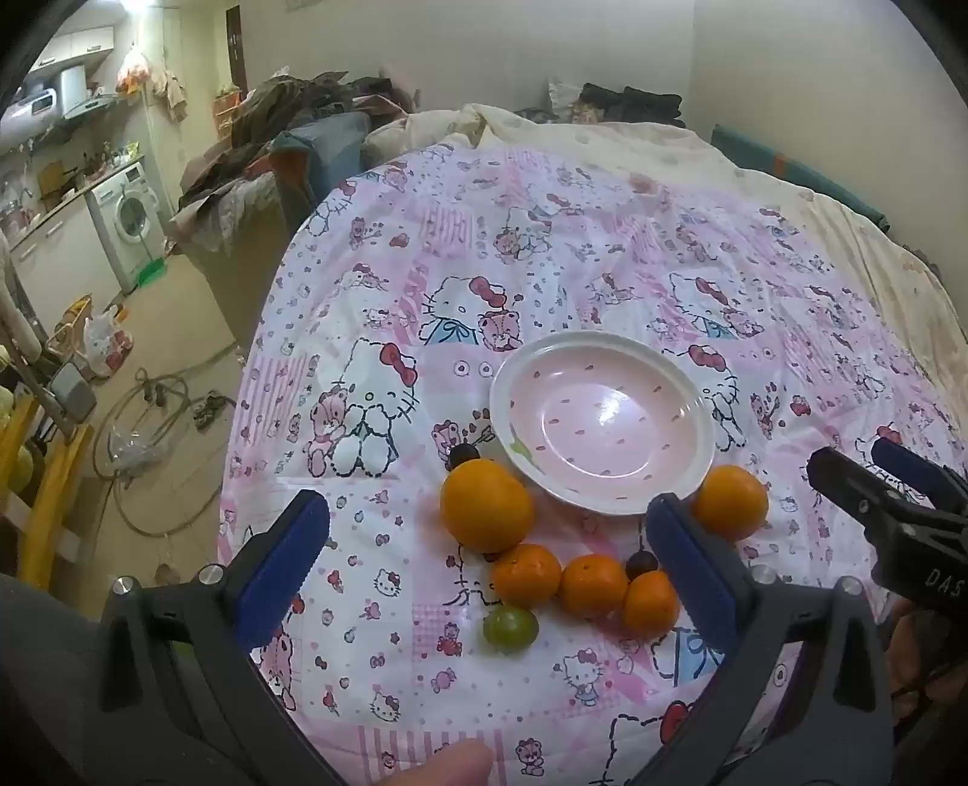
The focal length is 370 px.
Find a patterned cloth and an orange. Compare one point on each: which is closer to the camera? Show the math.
Patterned cloth: pixel (448, 257), depth: about 48.3 cm
Orange: pixel (485, 506), depth: about 21.5 cm
Depths: 21.5 < 48.3
Answer: orange
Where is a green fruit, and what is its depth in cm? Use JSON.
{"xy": [509, 629], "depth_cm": 18.0}
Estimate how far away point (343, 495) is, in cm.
24.2
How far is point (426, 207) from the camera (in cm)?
54.1
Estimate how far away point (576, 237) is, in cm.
54.6
